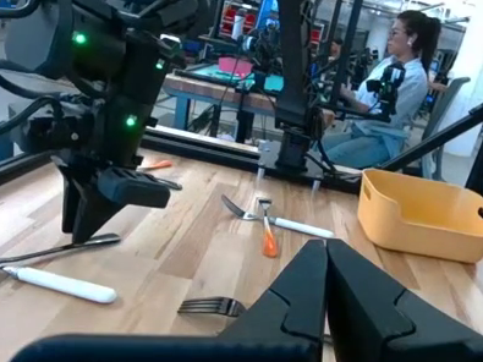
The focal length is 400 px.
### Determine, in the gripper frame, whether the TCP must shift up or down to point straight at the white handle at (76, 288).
down

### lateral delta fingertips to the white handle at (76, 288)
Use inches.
7.9 to the left

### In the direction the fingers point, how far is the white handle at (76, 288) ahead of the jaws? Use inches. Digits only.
7.9

